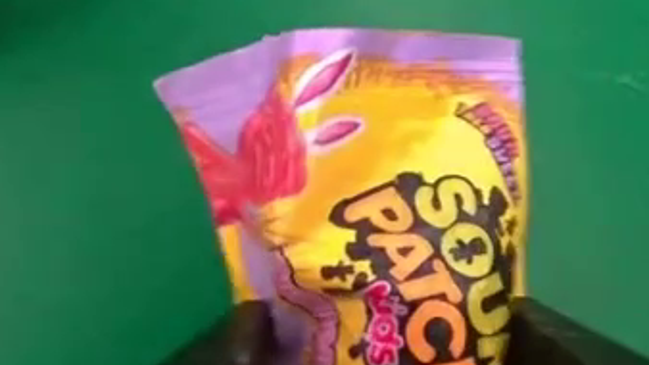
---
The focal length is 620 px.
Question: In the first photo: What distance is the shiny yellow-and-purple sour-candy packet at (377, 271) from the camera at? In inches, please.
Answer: 3.5 in.

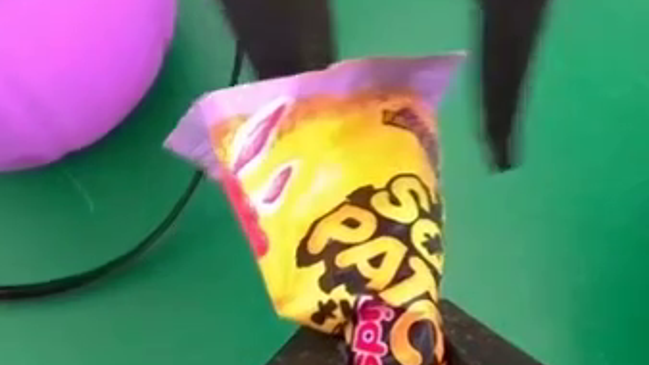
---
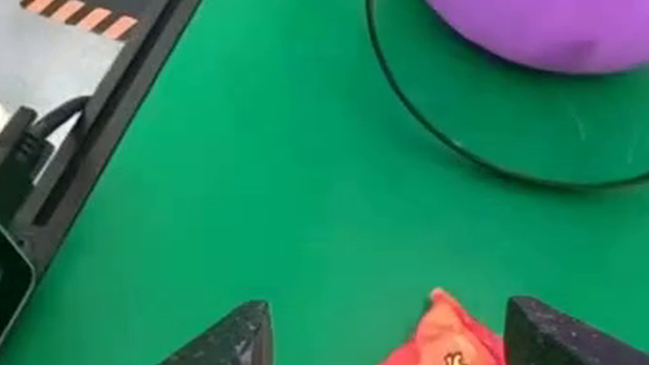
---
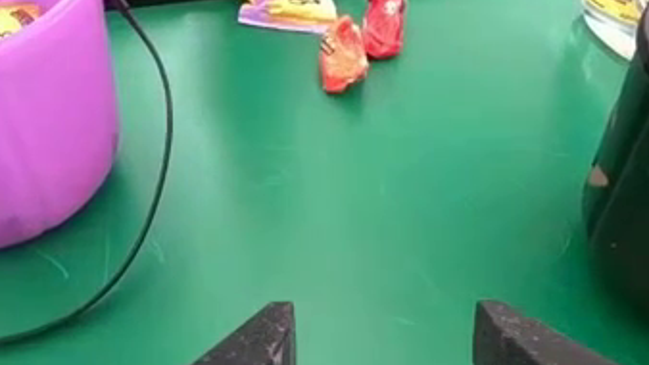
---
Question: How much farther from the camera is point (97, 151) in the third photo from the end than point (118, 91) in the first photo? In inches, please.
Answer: 7.1 in.

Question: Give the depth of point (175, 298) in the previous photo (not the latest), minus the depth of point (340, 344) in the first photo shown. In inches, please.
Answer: 4.9 in.

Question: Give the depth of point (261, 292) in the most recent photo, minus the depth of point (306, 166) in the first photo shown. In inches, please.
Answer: 9.5 in.

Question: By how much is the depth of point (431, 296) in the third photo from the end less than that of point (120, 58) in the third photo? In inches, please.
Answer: 7.1 in.

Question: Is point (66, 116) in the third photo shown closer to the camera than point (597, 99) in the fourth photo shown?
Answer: Yes.

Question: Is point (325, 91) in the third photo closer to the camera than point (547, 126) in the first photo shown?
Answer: No.

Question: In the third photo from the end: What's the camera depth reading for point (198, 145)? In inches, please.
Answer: 3.9 in.

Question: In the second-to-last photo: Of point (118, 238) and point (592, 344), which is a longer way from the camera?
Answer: Point (118, 238).

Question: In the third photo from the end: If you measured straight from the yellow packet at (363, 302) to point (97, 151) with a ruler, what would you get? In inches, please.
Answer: 9.1 in.

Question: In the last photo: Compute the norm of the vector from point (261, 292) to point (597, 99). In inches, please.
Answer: 11.8 in.

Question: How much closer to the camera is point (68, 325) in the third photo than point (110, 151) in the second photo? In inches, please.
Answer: 3.2 in.

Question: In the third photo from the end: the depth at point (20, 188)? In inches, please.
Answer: 10.9 in.

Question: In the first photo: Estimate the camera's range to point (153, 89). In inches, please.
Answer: 4.2 in.

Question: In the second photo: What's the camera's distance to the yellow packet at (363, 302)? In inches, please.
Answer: 3.3 in.

